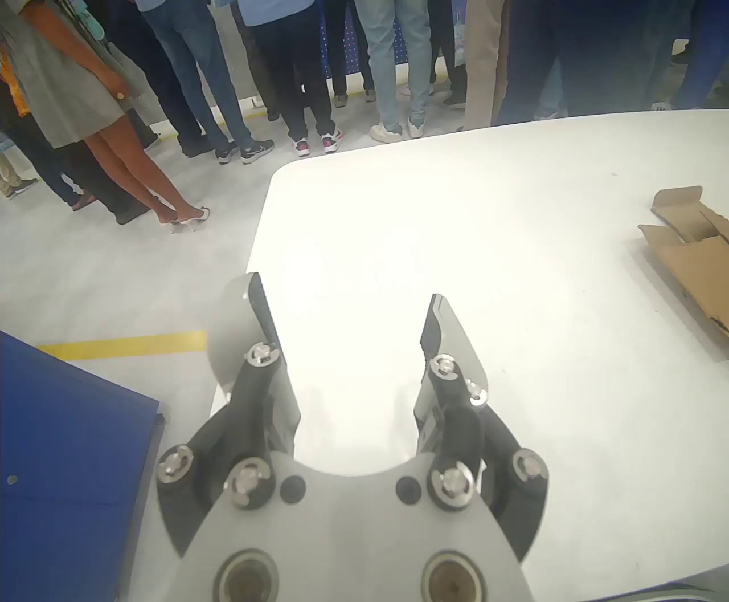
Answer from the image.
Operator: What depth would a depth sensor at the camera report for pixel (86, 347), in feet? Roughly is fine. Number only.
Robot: 4
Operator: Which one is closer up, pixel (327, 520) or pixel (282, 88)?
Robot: pixel (327, 520)
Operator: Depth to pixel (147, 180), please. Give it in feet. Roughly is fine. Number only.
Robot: 4
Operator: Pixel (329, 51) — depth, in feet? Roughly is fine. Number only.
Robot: 7
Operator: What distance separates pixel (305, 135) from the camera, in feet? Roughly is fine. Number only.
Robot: 6
